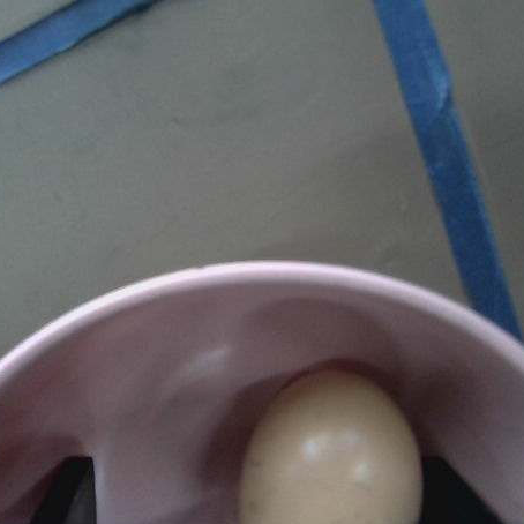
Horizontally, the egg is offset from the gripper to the right.
